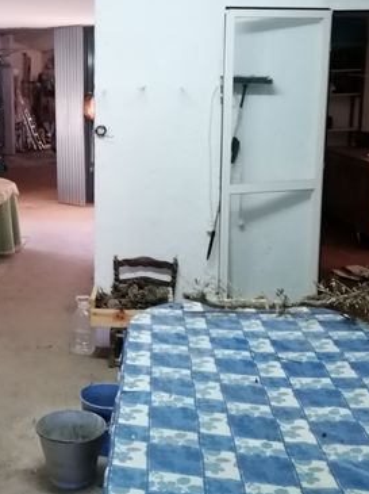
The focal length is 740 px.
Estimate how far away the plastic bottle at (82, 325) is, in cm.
462.2
